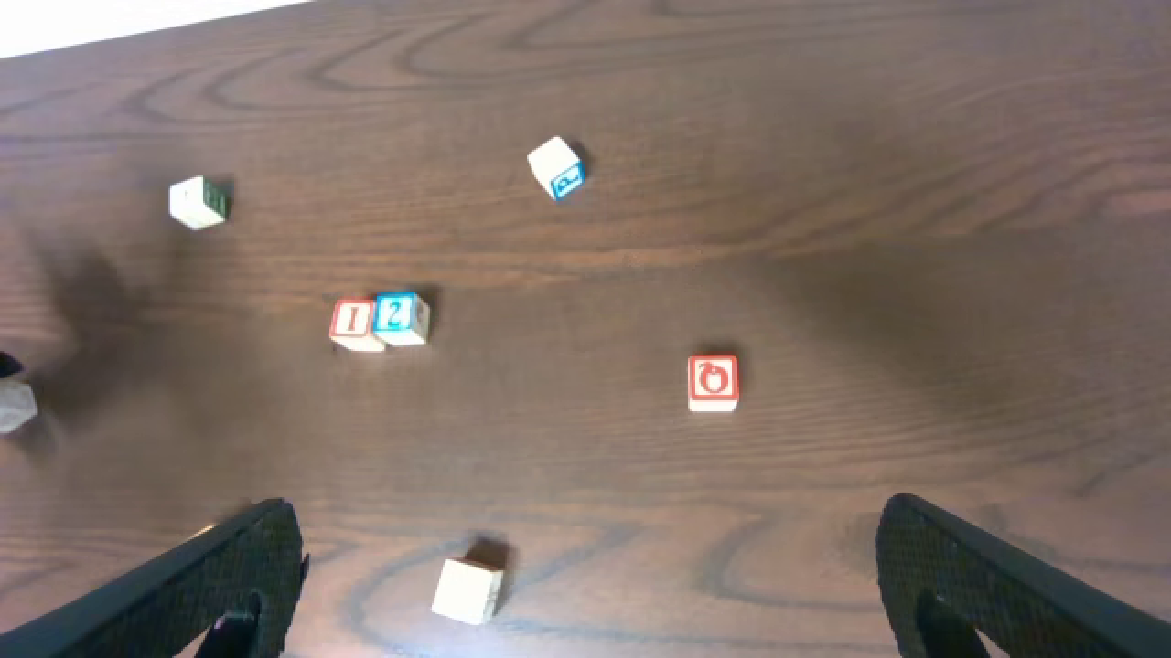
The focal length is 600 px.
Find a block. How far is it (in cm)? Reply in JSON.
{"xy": [555, 163], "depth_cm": 45.1}
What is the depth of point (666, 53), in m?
0.507
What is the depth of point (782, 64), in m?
0.484
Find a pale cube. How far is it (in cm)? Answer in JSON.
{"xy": [469, 582], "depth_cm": 35.6}
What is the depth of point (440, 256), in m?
0.473
